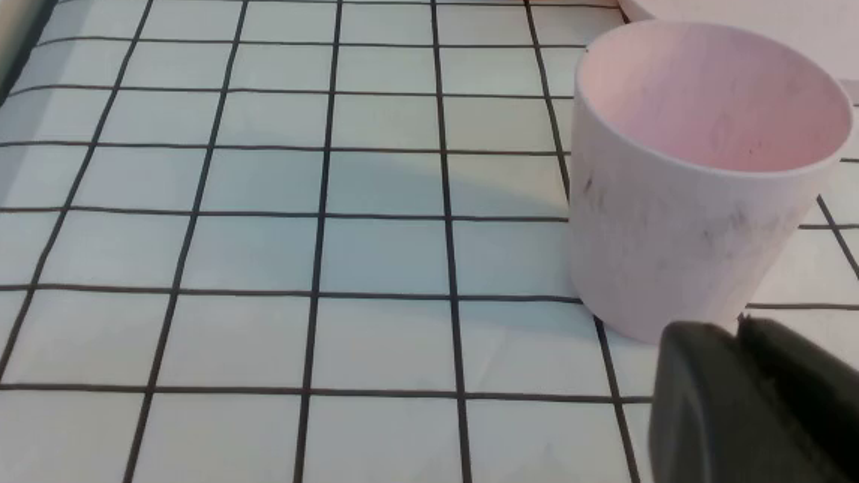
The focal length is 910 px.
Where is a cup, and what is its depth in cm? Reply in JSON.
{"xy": [711, 131], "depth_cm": 31.1}
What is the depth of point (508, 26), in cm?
46.7
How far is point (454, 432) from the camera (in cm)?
28.2
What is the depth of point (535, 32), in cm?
46.2
